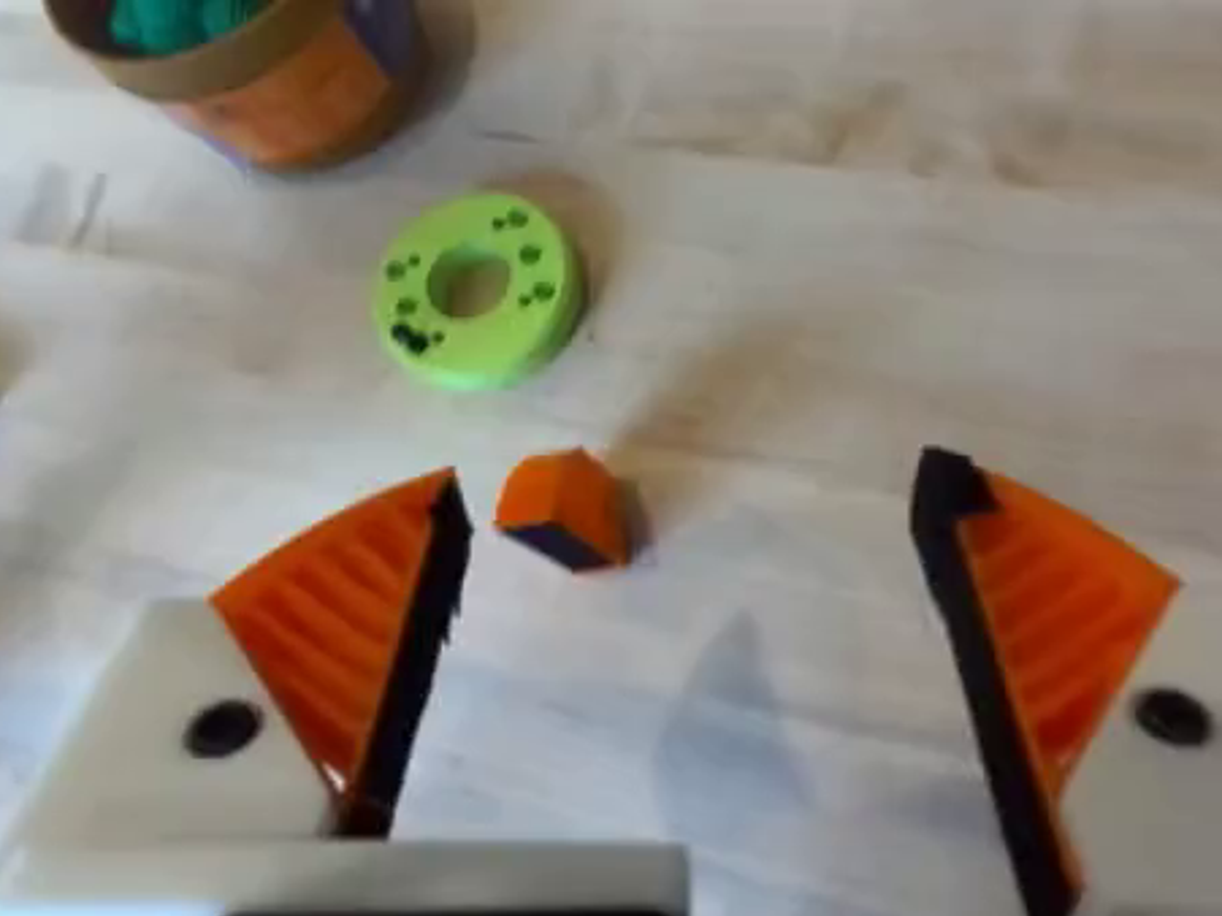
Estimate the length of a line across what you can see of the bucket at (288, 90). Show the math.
Actual span ≈ 12.2 cm
Edges: (117, 85), (415, 85)
Span in pixels = 415 - 117 = 298 px
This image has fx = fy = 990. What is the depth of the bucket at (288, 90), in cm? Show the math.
Distance = focal length × actual span / span in pixels = 990 × 12.2 / 298 = 40.5 cm
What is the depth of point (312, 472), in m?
0.424
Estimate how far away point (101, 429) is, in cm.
45.4
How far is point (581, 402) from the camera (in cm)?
40.9
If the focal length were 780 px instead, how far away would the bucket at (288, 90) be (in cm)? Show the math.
Distance = focal length × actual span / span in pixels = 780 × 12.2 / 298 = 31.9 cm
